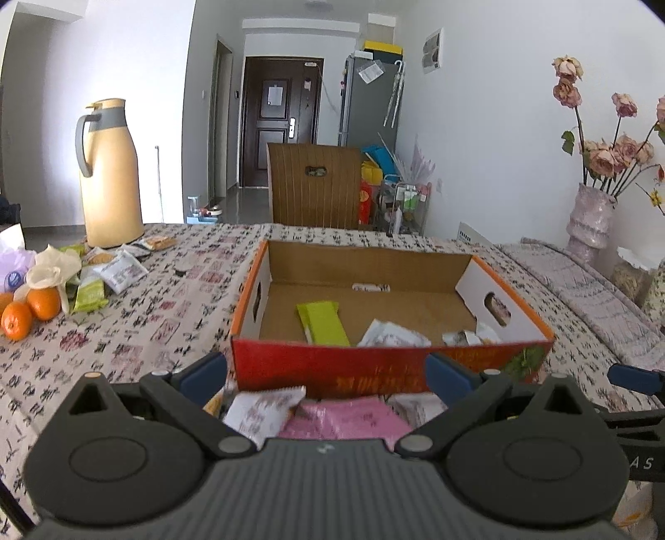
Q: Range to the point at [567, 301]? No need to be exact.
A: Somewhere near 47 centimetres.
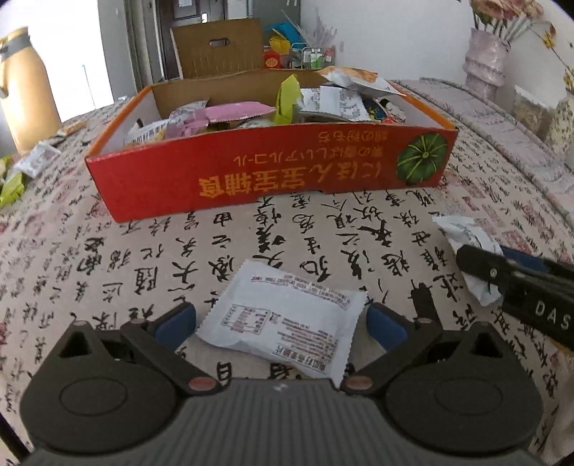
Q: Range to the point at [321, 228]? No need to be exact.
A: Somewhere near 20 centimetres.
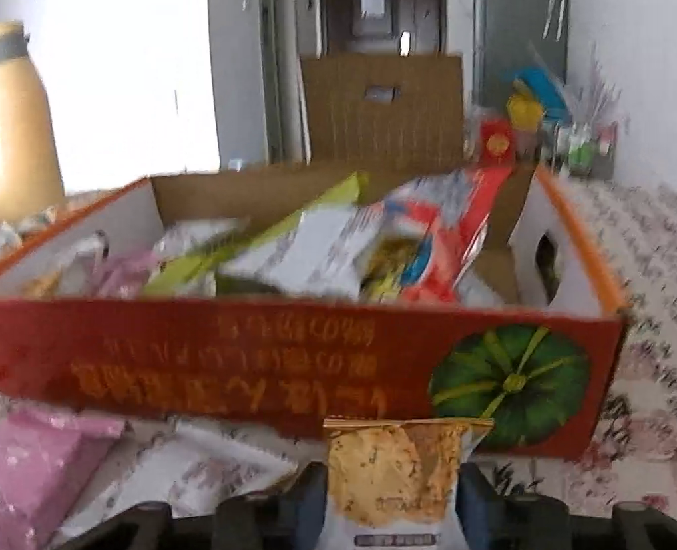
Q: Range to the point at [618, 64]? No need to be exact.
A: Somewhere near 165 centimetres.
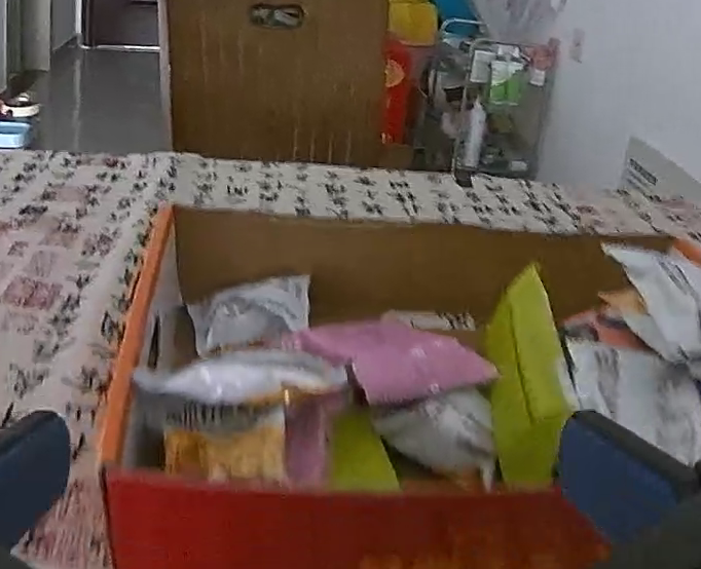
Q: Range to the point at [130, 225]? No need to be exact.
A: Somewhere near 55 centimetres.
